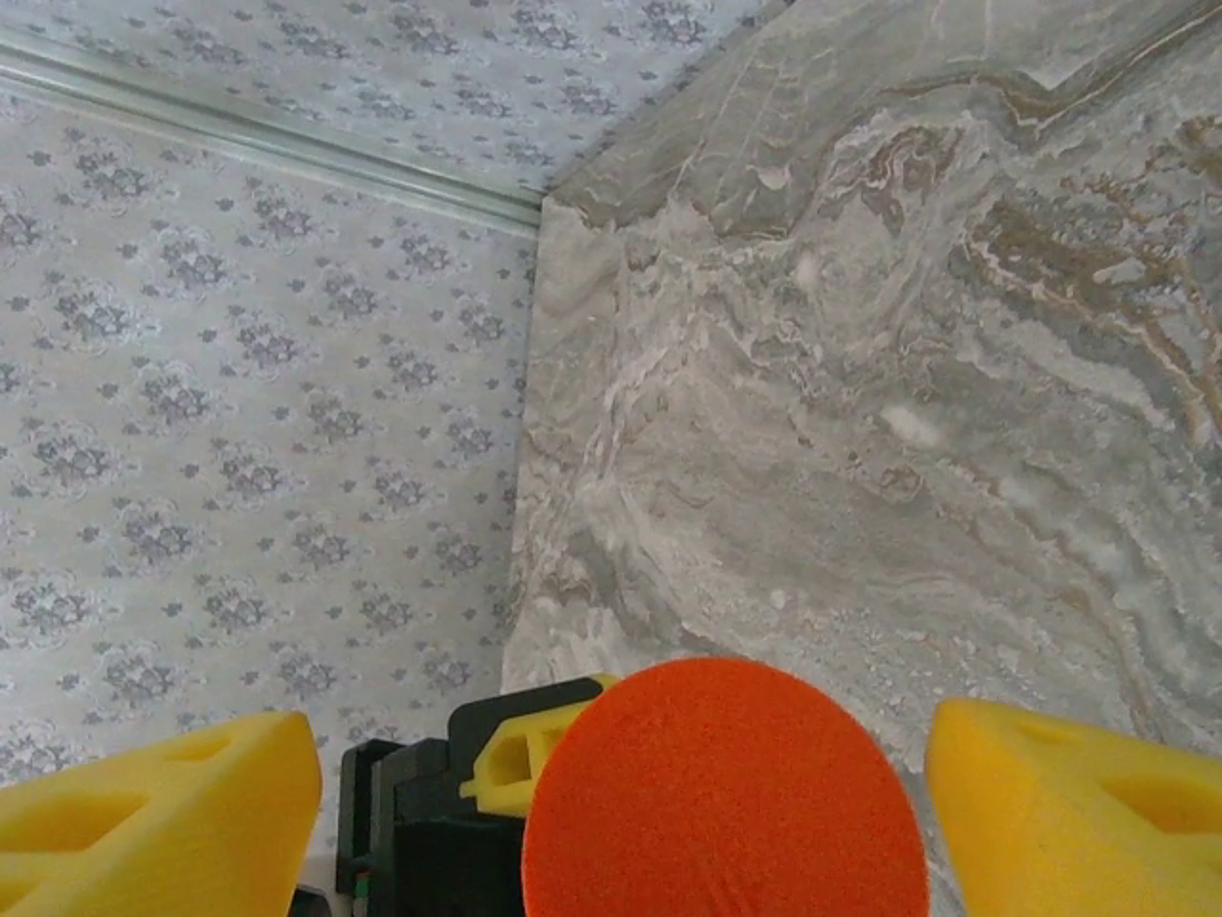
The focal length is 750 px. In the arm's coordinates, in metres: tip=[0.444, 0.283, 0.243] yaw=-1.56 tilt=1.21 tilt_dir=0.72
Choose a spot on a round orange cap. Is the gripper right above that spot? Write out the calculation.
Round orange cap: pixel (726, 793)
Where the gripper would land: (709, 739)
Gap right in the image ≈ 0.003 m
Gap up in the image ≈ -0.007 m
Image right, in the arm's axes = (cos(yaw), sin(yaw)) = (cos(-1.56), sin(-1.56)) = (0.011, -1.000)
Image up, in the arm's axes = (-sin(yaw), cos(yaw)) = (1.000, 0.011)
Move = gap right × image right + gap up × image up = 0.003 × (0.011, -1.000) + (-0.007) × (1.000, 0.011) = (-0.007, -0.003) m
Goal = tip + move = (0.444, 0.283) + (-0.007, -0.003) = (0.437, 0.280) m
Distance to move = √((-0.007)² + (-0.003)²) = 0.008 m
Lined up (within 0.02 m)? 0.008 < 0.02, so yes
